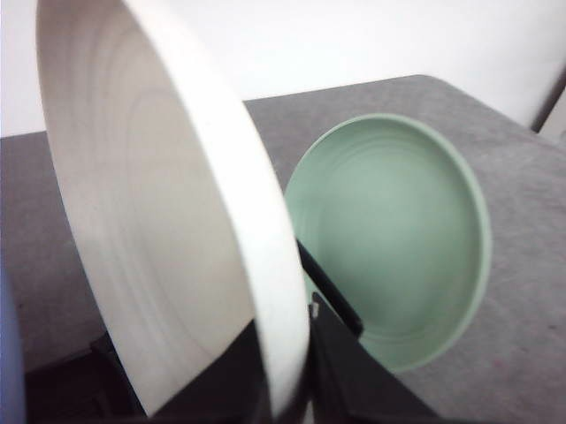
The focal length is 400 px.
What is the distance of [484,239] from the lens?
26.1cm

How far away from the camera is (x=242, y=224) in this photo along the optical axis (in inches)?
2.93

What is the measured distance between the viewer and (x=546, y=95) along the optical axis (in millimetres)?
1248

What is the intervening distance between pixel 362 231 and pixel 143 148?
0.224 m

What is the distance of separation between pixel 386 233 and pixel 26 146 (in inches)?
18.74

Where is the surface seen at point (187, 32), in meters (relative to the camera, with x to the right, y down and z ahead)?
(-0.023, -0.039, 0.087)

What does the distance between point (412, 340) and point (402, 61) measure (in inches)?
27.60

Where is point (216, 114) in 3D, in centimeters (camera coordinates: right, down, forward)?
(-1.5, -1.9, 7.7)

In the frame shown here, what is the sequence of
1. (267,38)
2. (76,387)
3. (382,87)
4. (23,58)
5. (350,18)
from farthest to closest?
(382,87)
(350,18)
(267,38)
(23,58)
(76,387)

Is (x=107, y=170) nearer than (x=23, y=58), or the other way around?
(x=107, y=170)

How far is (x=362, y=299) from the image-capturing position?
0.347 m

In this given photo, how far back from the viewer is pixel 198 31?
1.921 feet

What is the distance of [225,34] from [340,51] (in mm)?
235

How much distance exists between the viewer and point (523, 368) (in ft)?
1.250

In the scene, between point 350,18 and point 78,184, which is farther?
point 350,18

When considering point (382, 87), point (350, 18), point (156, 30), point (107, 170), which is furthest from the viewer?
point (382, 87)

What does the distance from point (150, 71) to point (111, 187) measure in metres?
0.088

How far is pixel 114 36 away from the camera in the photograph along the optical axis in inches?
5.89

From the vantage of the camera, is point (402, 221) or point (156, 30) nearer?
point (156, 30)

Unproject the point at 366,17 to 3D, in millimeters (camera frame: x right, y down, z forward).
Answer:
(130, -352, 731)

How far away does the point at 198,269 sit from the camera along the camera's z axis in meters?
0.179

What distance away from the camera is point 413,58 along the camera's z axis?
2.834ft

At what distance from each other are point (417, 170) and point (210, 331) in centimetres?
20.6
